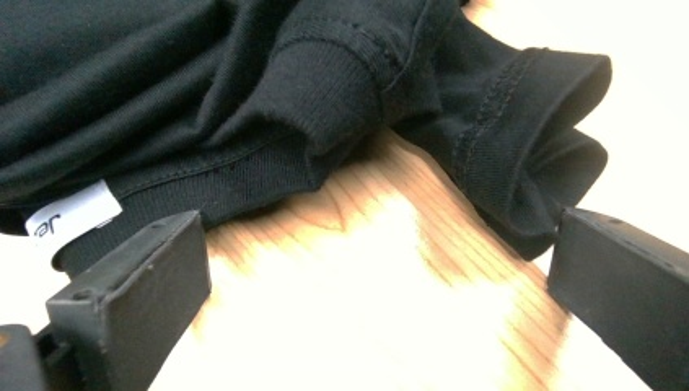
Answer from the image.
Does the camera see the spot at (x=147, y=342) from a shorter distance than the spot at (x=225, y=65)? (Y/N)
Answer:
Y
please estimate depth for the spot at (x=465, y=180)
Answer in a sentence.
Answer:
The depth at the spot at (x=465, y=180) is 8.7 cm.
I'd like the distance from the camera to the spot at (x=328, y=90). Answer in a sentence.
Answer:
The spot at (x=328, y=90) appears at a camera distance of 6.9 cm.
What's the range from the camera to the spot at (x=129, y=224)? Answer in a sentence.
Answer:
In camera coordinates, the spot at (x=129, y=224) has a depth of 8.9 cm.
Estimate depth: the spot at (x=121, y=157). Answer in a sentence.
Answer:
From the viewpoint of this photo, the spot at (x=121, y=157) is 8.8 cm away.
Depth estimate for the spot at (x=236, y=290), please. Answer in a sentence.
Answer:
The camera sees the spot at (x=236, y=290) at a depth of 9.7 cm.
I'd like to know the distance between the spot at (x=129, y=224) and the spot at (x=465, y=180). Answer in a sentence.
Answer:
Going straight from the spot at (x=129, y=224) to the spot at (x=465, y=180) covers 8.5 cm.
